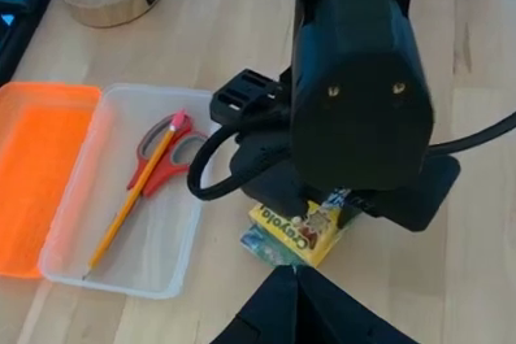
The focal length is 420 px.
(1) Is the gripper going to be short of the orange pencil at pixel <120, 218> even after moving 20 in in the direction it points? (Y/N)
Solution: N.
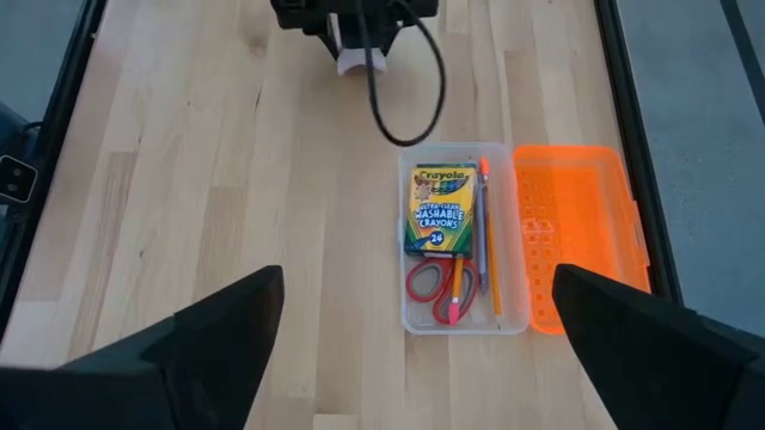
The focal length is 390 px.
(2) Is the gripper going to be short of the crayon box at pixel <441, 209> even after moving 6 in in the direction it points? (Y/N)
Solution: Y.
